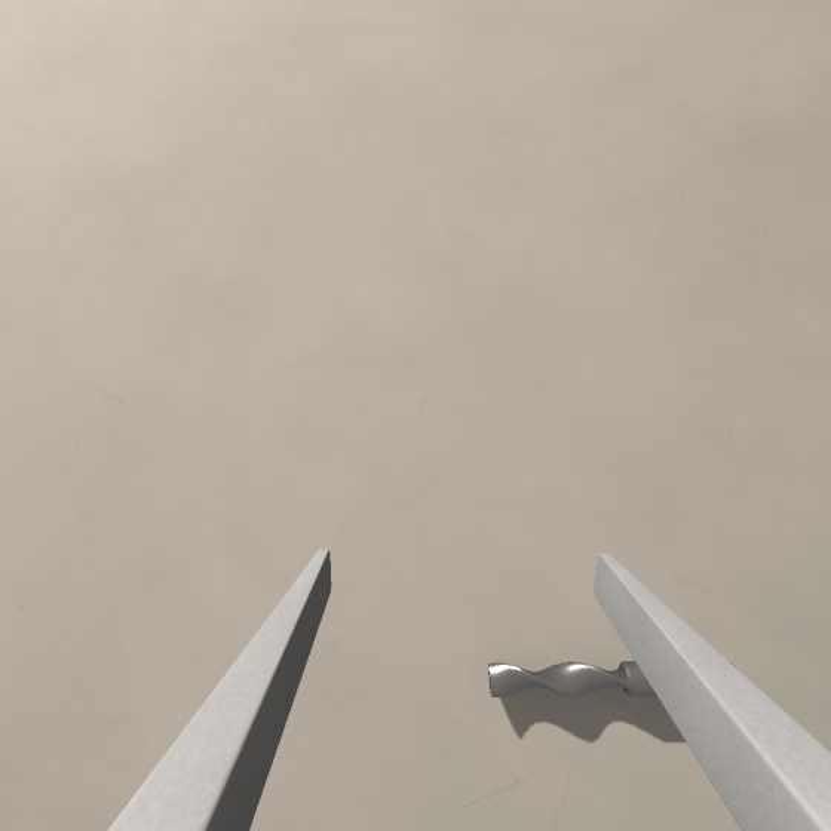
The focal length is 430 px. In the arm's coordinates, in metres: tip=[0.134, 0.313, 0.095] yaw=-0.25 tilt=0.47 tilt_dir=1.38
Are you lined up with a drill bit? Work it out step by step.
Drill bit: at (569, 678)
Where the gripper would land: (455, 561)
Error right in the picture ~ 0.033 m
Error up in the picture ~ -0.032 m
Picture right, in the arm's axes = (cos(yaw), sin(yaw)) = (cos(-0.25), sin(-0.25)) = (0.969, -0.247)
Picture up, in the arm's axes = (-sin(yaw), cos(yaw)) = (0.247, 0.969)
Move = error right * picture right + error up * picture up = 0.033 * (0.969, -0.247) + (-0.032) * (0.247, 0.969) = (0.024, -0.039) m
Goal = tip + move = (0.134, 0.313) + (0.024, -0.039) = (0.158, 0.274) m
Distance to move = sqrt(0.024**2 + (-0.039)**2) = 0.046 m
Lined up (within 0.02 m)? 0.046 >= 0.02, so no
